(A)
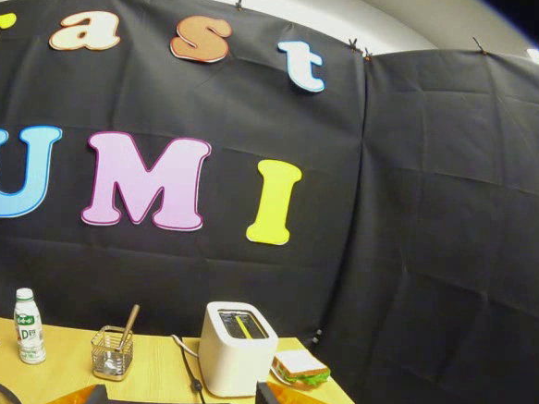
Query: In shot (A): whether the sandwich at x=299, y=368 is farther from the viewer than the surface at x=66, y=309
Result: nope
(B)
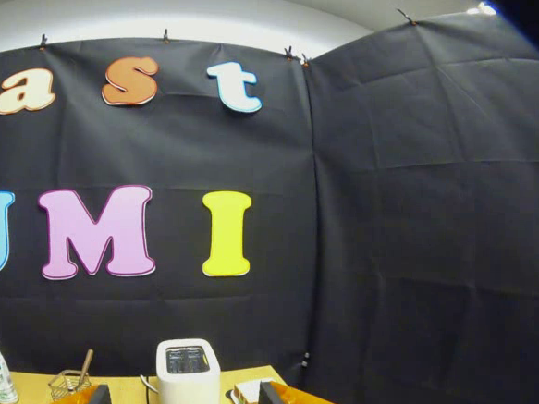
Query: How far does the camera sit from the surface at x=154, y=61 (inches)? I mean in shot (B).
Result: 40.6 inches
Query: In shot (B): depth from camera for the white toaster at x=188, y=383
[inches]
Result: 16.9 inches
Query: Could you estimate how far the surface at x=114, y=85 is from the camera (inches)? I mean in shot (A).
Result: 31.3 inches
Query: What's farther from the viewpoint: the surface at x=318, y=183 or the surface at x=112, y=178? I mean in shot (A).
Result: the surface at x=318, y=183
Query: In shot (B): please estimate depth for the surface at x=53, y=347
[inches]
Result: 25.6 inches
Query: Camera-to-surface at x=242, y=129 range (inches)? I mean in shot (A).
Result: 39.0 inches
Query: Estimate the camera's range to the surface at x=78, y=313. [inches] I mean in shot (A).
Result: 29.0 inches
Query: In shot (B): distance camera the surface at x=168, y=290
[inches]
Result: 34.4 inches
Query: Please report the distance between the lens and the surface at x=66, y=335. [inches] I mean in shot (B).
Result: 27.0 inches
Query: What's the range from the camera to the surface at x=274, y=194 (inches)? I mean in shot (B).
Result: 44.1 inches
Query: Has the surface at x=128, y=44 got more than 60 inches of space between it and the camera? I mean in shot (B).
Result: nope
